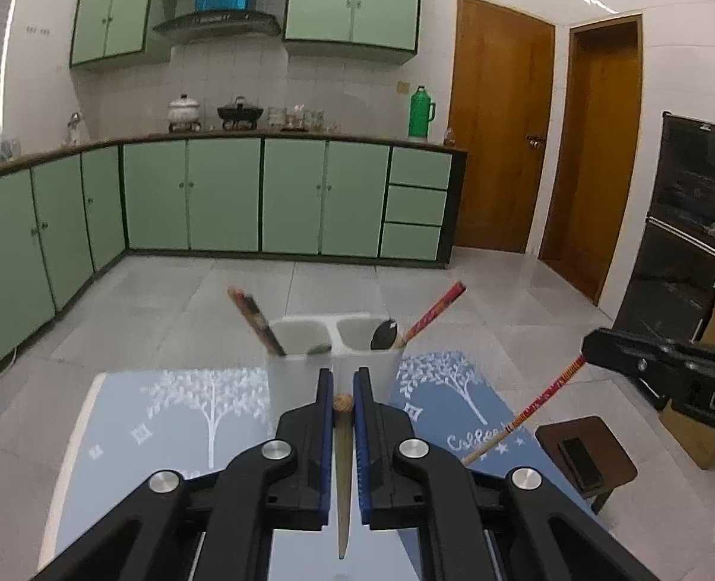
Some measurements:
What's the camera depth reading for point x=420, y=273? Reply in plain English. That's 2.27 m.
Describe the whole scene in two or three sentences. In the foreground, a black gripper grasps a wooden stick above a blue table covering with white tree designs, where a white holder contains several utensils. Another black gripper arm at the right holds a stick with a red patterned end, near a small brown stool with a dark phone-like object on it. Behind them is a tiled kitchen with green cabinets, a green flask and pots on the counter, and two brown doors.
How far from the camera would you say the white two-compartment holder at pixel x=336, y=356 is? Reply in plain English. About 0.36 m.
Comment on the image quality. Evenly lit but slightly soft and grainy.
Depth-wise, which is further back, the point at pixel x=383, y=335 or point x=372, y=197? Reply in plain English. My answer is point x=372, y=197.
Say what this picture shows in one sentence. A black gripper holds a tapered wooden stick over a table with a white two-compartment holder, in a kitchen with green cabinets.
